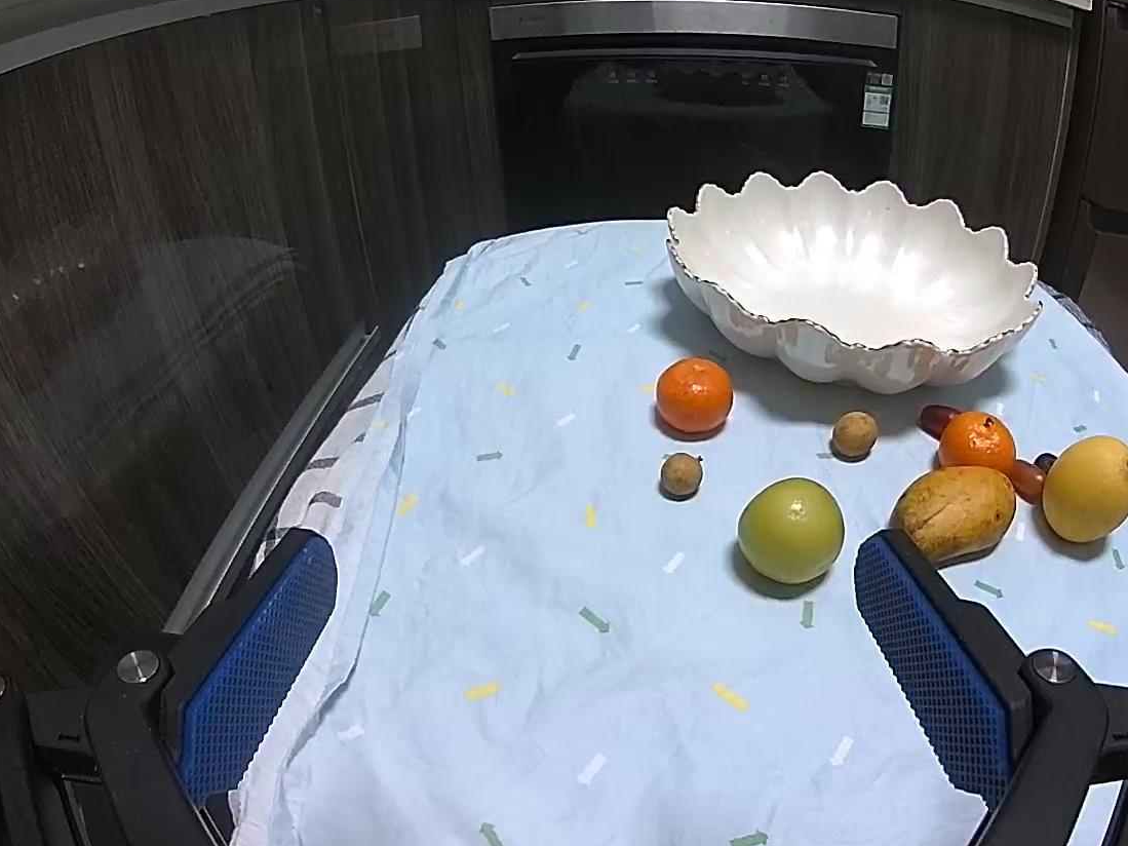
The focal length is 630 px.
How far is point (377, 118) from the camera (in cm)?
58.2
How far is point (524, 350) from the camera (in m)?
0.44
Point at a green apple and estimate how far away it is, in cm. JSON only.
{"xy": [793, 520], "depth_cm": 25.1}
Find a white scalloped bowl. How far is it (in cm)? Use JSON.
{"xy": [867, 289], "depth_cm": 50.0}
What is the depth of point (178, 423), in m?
0.32
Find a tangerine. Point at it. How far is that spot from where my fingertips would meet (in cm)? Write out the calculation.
Where the fingertips would meet: pixel (593, 516), depth ≈ 13.1 cm
Tangerine: pixel (696, 390), depth ≈ 34.9 cm
Ahead = object depth - fingertip depth = 34.9 - 13.1 = 21.8 cm
Right of the fingertips ≈ 5.7 cm
Down from the fingertips ≈ -1.4 cm
Distance = √(ahead² + right² + down²) = √(21.8² + 5.7² + (-1.4)²) = 22.6 cm
